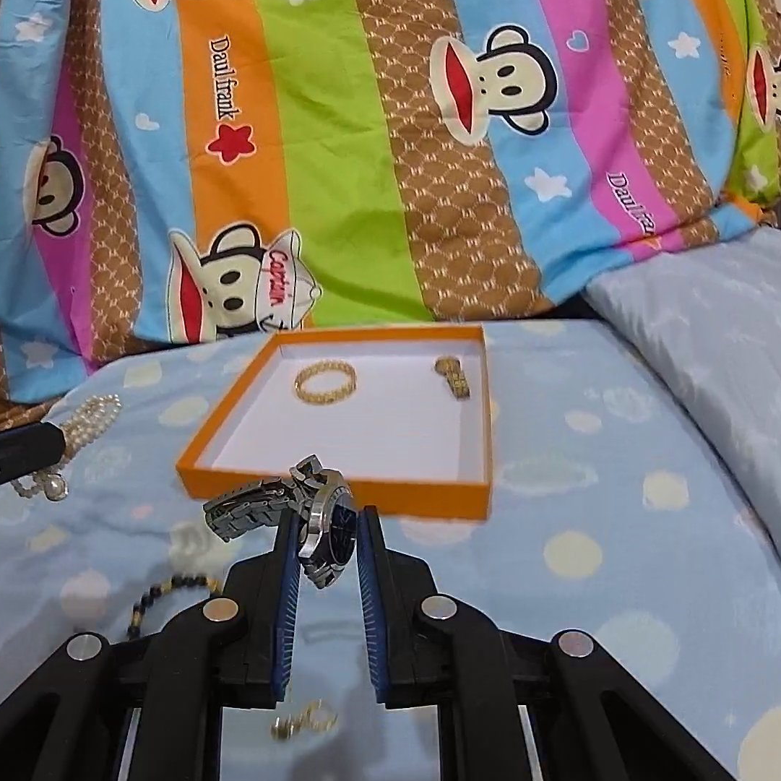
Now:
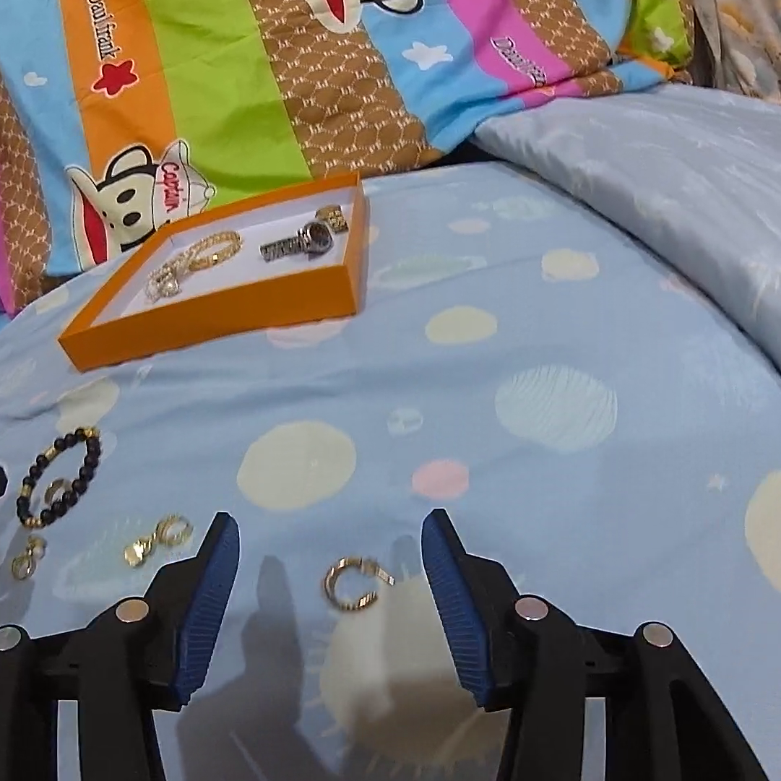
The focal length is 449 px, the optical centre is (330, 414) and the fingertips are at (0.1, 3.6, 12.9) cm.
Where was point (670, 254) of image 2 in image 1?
[747, 487]
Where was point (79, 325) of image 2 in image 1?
[196, 456]
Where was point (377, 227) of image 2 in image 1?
[497, 401]
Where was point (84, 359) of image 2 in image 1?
[199, 490]
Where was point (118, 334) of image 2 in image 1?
[241, 481]
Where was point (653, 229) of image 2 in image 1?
[741, 463]
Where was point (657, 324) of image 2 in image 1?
[723, 568]
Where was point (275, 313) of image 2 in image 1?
[410, 503]
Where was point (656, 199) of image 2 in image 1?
[749, 432]
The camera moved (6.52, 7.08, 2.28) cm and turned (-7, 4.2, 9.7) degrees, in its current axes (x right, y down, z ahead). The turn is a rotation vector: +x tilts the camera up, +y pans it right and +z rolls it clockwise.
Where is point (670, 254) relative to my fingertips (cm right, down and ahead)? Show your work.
In image 1: (747, 487)
Lens distortion: too large to triangulate
Estimated depth ≈ 19.0 cm
Right of the camera ≈ 19.5 cm
Down from the camera ≈ -9.2 cm
Offset = (right, down, depth) - fingertips = (19.5, -9.2, 19.0) - (0.1, 3.6, 12.9) = (19.4, -12.8, 6.1) cm
Would the fingertips close on that exact spot? no
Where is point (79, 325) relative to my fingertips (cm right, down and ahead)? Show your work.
In image 1: (196, 456)
Lens distortion: too large to triangulate
Estimated depth ≈ 28.8 cm
Right of the camera ≈ -18.4 cm
Down from the camera ≈ -6.5 cm
Offset = (right, down, depth) - fingertips = (-18.4, -6.5, 28.8) - (0.1, 3.6, 12.9) = (-18.5, -10.1, 15.9) cm
Would the fingertips close on that exact spot? no
